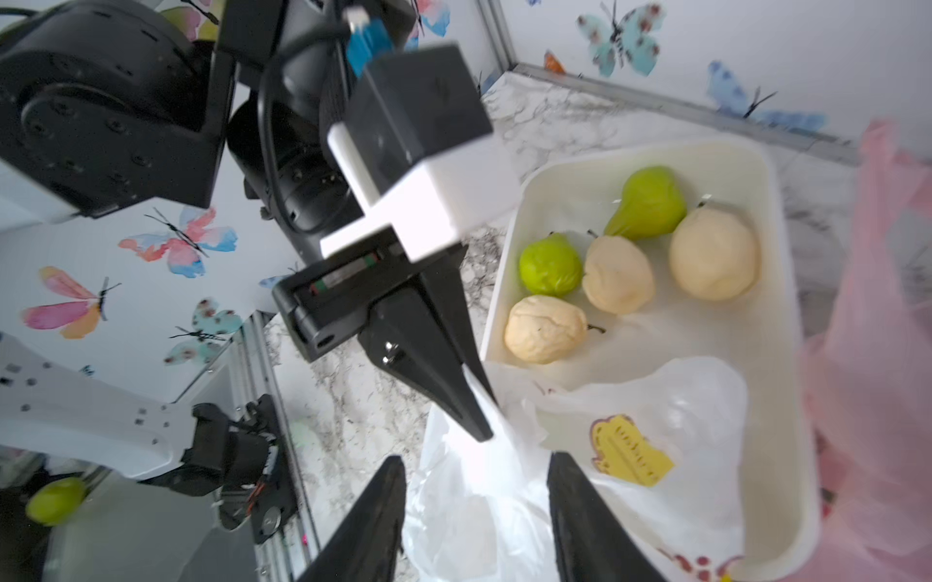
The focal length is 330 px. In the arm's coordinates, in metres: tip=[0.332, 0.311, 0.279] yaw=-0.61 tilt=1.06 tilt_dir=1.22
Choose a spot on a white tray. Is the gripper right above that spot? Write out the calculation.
White tray: pixel (784, 504)
Spot straight below the gripper: (589, 492)
Offset right in the image ≈ 0.132 m
Offset up in the image ≈ -0.008 m
Image right, in the arm's axes = (cos(yaw), sin(yaw)) = (cos(-0.61), sin(-0.61)) = (0.820, -0.573)
Image up, in the arm's axes = (-sin(yaw), cos(yaw)) = (0.573, 0.820)
Move = offset right * image right + offset up * image up = 0.132 * (0.820, -0.573) + (-0.008) * (0.573, 0.820) = (0.104, -0.082) m
Goal = tip + move = (0.332, 0.311) + (0.104, -0.082) = (0.436, 0.229) m
Distance to move = sqrt(0.104^2 + (-0.082)^2) = 0.132 m
Lined up (within 0.02 m)? 0.132 >= 0.02, so no
